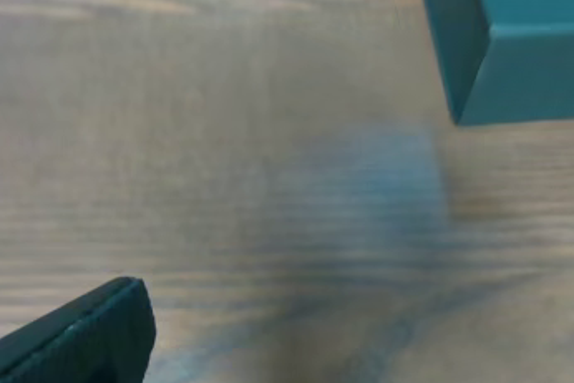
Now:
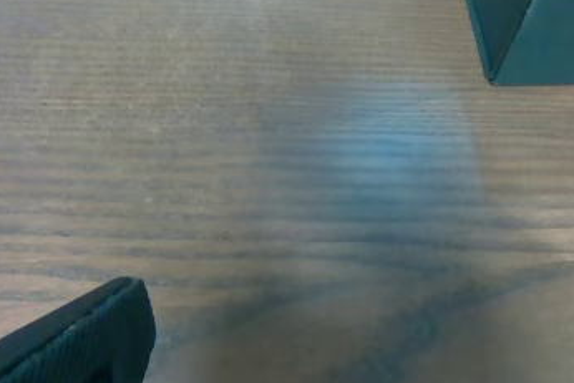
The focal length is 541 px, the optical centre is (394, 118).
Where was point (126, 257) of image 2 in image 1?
[167, 287]
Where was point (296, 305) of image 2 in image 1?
[301, 320]
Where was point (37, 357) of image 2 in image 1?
on the gripper
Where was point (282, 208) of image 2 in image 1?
[287, 241]
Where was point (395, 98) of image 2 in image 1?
[376, 143]
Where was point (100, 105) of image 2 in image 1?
[137, 163]
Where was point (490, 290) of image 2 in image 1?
[454, 301]
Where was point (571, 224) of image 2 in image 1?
[521, 243]
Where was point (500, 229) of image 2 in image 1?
[463, 250]
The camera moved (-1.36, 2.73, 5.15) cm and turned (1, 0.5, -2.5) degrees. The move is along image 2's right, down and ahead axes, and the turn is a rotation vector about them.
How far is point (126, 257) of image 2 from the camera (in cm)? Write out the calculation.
In image 1: (167, 287)
Lens distortion: small
With the camera's turn undone = (167, 287) rotated by (-1, -0.5, 2.5) degrees = (153, 288)
Parallax in y = 288 - 257 = 31 px
Pixels from centre = 288 - 118 = 170 px
Depth = (focal length * move down - pixels from centre * move ahead) / parallax = (541 * 2.73 - 170 * 5.15) / 31 = (1476.93 - 875.5) / 31 = 601.43 / 31 = 19.4 cm
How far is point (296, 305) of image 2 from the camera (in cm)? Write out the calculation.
In image 1: (301, 320)
Lens distortion: small
With the camera's turn undone = (301, 320) rotated by (-1, -0.5, 2.5) degrees = (286, 327)
Parallax in y = 327 - 305 = 22 px
Pixels from centre = 327 - 118 = 209 px
Depth = (focal length * move down - pixels from centre * move ahead) / parallax = (541 * 2.73 - 209 * 5.15) / 22 = (1476.93 - 1076.35) / 22 = 400.58 / 22 = 18.2 cm
